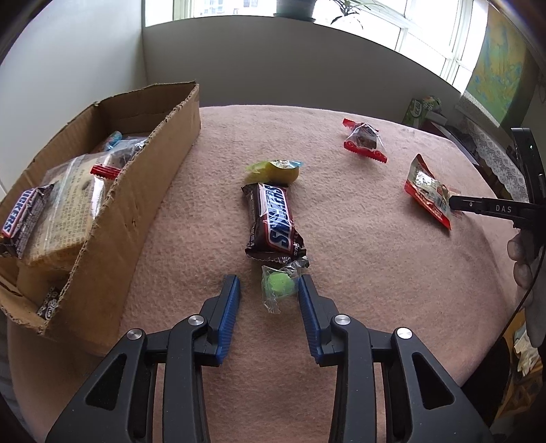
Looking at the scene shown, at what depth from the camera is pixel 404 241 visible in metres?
0.16

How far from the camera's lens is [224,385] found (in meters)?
0.09

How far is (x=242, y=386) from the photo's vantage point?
86 mm

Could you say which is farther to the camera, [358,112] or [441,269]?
[358,112]

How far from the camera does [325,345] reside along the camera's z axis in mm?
67

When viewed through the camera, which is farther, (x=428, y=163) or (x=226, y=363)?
(x=428, y=163)

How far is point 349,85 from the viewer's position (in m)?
0.65

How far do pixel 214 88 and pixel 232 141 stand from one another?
1.813 ft

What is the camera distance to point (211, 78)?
1.831 ft

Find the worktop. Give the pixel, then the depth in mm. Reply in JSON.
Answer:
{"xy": [375, 273], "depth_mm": 136}

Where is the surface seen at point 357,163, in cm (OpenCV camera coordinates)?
(10.3, -7.3, 22.1)

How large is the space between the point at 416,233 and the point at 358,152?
0.11 m

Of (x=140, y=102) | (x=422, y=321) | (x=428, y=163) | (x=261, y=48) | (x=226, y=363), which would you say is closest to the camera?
(x=226, y=363)

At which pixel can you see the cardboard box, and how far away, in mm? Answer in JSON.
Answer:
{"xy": [113, 218], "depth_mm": 83}

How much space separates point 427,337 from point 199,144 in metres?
0.28

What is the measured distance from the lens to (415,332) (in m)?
0.11

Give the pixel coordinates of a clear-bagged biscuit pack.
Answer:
(65,218)

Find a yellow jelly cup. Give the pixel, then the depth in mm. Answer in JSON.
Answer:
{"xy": [276, 170], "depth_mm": 167}

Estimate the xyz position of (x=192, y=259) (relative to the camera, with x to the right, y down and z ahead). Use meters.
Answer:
(-0.050, 0.022, 0.129)

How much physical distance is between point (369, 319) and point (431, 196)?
171 millimetres

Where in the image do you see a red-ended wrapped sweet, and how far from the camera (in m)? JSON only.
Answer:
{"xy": [113, 164], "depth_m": 0.125}

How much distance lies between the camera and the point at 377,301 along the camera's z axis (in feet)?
0.40
